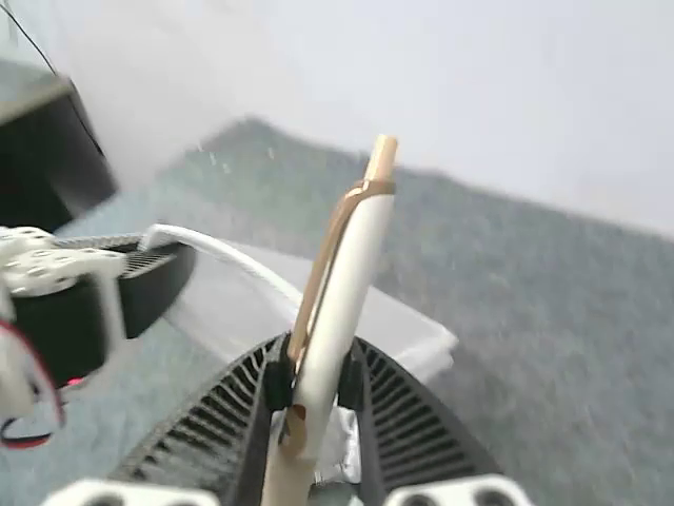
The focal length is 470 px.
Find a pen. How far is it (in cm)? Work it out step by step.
Position in the image: (344, 266)
Endpoints: (298, 313), (355, 329)
Apparent span = √((355 − 298)² + (329 − 313)²) = 59 px
Actual span ≈ 1.6 cm
Distance from the camera = focal length × actual span / apparent span = 470 × 1.6 / 59 = 12.7 cm
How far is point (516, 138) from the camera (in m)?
0.55
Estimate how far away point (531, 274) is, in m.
0.50
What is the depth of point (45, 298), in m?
0.14
